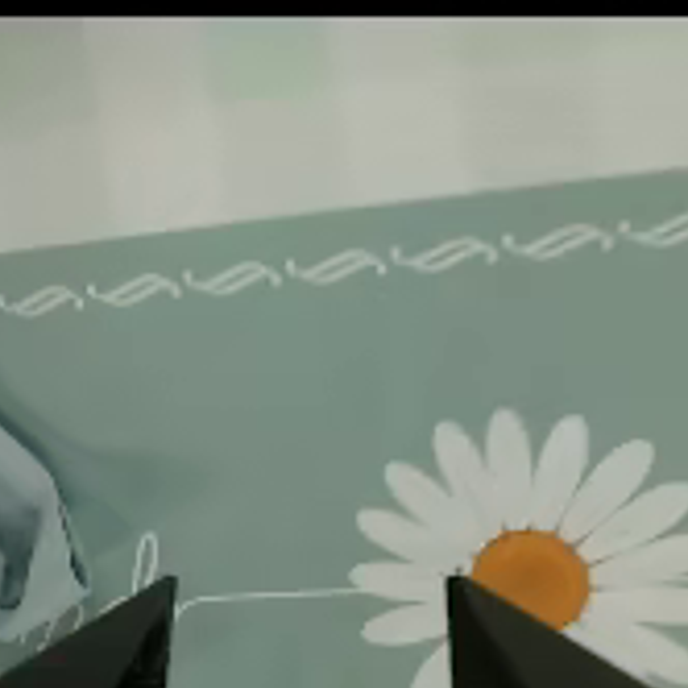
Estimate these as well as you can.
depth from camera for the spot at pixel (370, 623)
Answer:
Roughly 32.8 cm.
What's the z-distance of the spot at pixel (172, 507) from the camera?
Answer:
Roughly 33.3 cm.
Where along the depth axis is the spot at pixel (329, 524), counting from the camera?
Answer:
Roughly 32.6 cm.
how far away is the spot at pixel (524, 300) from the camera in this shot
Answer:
Roughly 31.1 cm.
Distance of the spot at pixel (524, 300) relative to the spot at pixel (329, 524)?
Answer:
Roughly 10.0 cm.
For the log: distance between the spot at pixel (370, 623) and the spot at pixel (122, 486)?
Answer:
Roughly 10.1 cm.
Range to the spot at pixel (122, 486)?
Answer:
Roughly 33.4 cm.
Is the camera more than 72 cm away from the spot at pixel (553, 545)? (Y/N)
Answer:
N.
